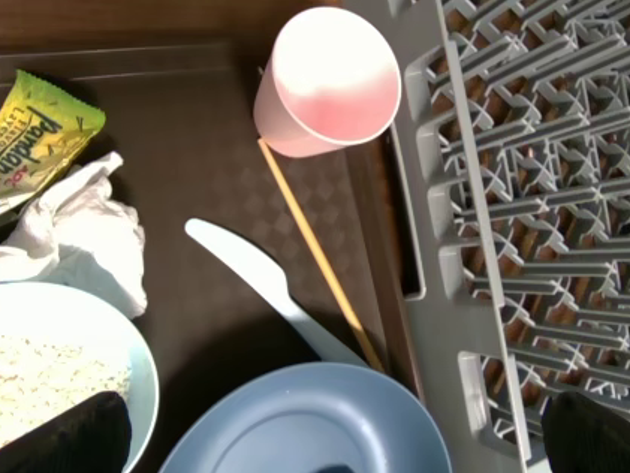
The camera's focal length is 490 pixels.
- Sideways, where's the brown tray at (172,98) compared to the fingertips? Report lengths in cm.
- left: 10.5 cm
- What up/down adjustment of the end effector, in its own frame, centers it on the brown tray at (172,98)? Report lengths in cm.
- up: 2.2 cm
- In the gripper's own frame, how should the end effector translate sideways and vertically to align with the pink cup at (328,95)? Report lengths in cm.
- left: 0.7 cm, then up: 2.3 cm
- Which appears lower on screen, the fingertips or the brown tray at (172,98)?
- the fingertips
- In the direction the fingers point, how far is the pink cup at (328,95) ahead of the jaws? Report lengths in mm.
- 248 mm
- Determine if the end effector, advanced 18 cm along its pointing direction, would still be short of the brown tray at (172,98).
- yes
